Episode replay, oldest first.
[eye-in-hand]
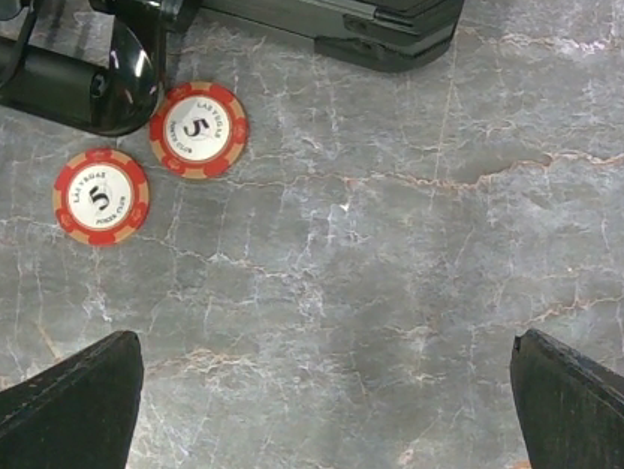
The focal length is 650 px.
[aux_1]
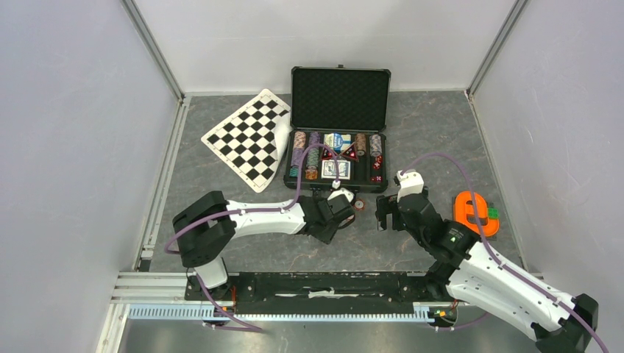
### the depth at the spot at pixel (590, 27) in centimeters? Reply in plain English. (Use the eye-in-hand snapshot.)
The spot at pixel (590, 27) sits 26.1 centimeters from the camera.

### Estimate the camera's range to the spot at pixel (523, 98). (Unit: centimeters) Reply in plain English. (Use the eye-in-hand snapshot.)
The spot at pixel (523, 98) is at a depth of 26.0 centimeters.

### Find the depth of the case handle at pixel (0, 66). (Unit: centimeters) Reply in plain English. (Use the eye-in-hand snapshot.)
Measured from the camera, the case handle at pixel (0, 66) is 25.3 centimeters away.

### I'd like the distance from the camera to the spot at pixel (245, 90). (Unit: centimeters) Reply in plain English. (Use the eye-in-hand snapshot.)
The spot at pixel (245, 90) lies at roughly 26.9 centimeters from the camera.

